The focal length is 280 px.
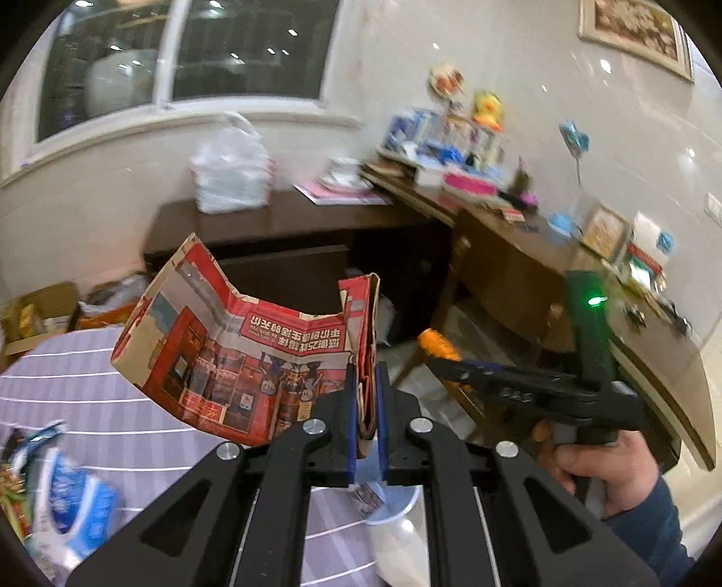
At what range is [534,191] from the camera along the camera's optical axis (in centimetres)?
109.9

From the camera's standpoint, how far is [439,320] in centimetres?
77.5

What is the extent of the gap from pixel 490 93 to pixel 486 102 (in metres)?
0.078

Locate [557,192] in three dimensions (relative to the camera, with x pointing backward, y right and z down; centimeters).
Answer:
(-100.0, 91.1, -51.4)

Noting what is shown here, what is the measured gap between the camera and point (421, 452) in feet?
0.227

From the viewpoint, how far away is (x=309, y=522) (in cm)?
15.9

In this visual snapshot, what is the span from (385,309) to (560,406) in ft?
3.298

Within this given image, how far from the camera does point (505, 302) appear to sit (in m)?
0.549

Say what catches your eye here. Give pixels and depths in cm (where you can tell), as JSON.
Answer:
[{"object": "orange wrapper", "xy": [433, 342], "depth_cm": 24.4}, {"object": "blue-white pack", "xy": [77, 506]}, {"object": "flattened red printed carton", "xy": [235, 361]}, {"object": "pale bin", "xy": [397, 524]}, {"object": "purple checked cloth", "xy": [90, 384]}, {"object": "cluttered sideboard", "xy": [519, 235]}]

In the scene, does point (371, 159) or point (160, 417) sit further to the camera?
point (371, 159)

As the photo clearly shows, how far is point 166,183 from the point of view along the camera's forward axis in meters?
0.740

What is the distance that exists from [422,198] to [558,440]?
0.783 meters

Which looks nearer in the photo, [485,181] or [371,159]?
[485,181]

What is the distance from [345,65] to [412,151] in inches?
18.75

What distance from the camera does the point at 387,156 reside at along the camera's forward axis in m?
1.042

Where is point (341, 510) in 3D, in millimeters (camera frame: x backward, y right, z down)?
(-173, -17, 164)

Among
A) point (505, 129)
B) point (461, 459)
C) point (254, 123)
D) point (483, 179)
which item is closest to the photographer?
point (461, 459)

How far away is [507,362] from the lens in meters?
0.750
